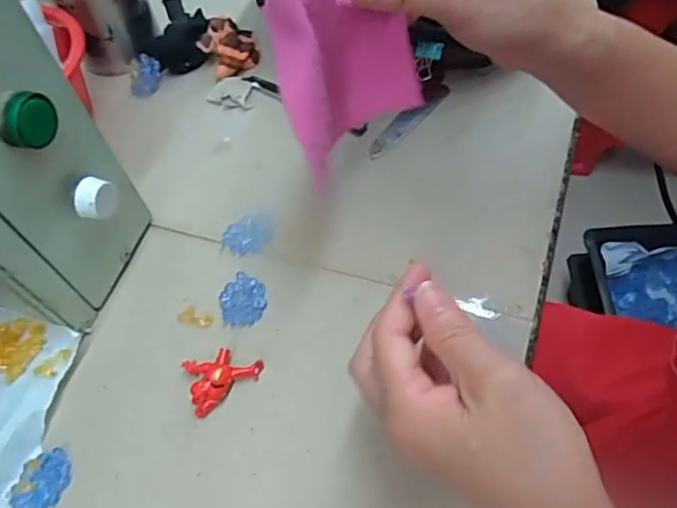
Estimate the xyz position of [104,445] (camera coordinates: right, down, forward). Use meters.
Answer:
(-0.144, 0.118, 0.329)

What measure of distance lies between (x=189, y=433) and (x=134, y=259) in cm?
14.1

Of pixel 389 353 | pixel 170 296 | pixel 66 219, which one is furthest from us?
pixel 170 296

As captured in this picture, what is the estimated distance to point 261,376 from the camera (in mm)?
347

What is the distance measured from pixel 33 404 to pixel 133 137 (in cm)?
23.5

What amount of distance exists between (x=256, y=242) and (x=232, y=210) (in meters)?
0.036

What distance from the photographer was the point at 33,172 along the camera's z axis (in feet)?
0.982

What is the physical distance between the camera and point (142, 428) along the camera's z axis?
333 millimetres

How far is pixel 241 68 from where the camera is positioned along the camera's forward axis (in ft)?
1.648

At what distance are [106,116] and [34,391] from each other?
0.831 feet

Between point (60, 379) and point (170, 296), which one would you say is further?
point (170, 296)

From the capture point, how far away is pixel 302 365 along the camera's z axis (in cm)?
35.2

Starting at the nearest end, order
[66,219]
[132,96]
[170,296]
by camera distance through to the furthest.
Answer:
[66,219], [170,296], [132,96]

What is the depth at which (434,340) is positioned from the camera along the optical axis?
0.241 meters

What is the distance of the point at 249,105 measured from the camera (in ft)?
1.584

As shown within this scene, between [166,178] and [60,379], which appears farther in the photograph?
[166,178]

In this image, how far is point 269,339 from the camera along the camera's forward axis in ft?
1.186

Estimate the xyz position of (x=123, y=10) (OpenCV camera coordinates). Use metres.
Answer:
(-0.187, -0.208, 0.486)

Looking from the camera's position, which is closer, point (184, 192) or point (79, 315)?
point (79, 315)

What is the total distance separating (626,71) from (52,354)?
378 millimetres

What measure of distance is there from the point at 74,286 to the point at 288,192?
167 mm

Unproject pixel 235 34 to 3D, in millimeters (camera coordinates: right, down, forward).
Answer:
(-93, -191, 501)

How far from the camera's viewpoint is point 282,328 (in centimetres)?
36.6
